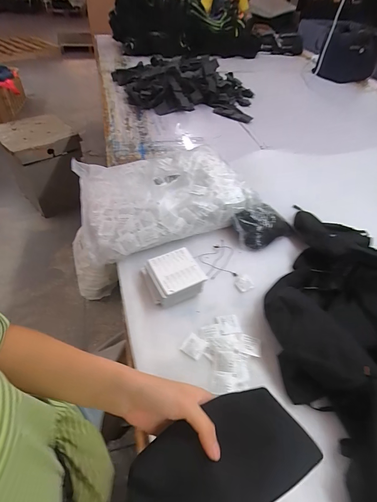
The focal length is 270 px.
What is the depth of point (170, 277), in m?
0.560
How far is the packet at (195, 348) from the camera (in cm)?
50.9
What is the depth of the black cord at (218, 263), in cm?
66.0
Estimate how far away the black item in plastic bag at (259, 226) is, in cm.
71.3
